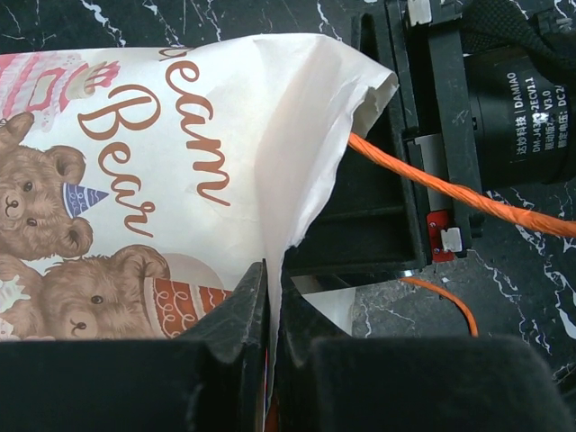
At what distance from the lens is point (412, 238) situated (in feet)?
0.472

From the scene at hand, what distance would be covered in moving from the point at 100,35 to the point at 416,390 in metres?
0.339

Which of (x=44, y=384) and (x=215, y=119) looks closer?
(x=44, y=384)

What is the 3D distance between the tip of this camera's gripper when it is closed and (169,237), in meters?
0.040

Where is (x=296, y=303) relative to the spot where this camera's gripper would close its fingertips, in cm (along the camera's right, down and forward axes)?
(0.9, 0.2, -5.2)

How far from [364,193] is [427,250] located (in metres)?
0.032

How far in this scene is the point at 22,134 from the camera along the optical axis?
15.2 centimetres

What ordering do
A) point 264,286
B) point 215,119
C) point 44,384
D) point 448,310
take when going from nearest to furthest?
point 44,384 < point 264,286 < point 215,119 < point 448,310

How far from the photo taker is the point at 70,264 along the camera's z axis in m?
0.150

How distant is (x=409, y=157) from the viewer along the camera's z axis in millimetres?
143

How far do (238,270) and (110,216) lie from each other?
2.13 inches

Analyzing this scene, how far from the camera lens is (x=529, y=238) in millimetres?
293

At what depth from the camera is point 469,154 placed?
13.5cm

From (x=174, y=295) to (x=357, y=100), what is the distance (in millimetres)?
97

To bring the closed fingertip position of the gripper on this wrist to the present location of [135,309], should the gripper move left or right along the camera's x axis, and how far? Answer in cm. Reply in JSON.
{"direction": "left", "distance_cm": 5.2}

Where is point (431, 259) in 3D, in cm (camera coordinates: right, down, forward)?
(5.4, 1.7, 14.9)

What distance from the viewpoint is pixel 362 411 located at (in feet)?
0.096

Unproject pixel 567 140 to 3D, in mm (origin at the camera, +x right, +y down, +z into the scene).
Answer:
(98, -26, 138)

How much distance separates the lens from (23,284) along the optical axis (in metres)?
0.153

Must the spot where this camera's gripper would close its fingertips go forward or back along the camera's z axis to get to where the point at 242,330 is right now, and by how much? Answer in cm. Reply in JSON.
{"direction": "back", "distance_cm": 6.9}

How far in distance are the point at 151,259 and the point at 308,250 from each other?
6.3 cm

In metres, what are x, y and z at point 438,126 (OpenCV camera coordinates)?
(0.053, -0.032, 0.139)

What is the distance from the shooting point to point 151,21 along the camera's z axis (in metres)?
0.294

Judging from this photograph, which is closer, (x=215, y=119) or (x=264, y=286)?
(x=264, y=286)

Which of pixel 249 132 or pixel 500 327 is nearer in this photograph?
pixel 249 132

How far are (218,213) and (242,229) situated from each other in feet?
0.035

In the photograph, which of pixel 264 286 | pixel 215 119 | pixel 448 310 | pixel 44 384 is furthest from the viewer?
pixel 448 310
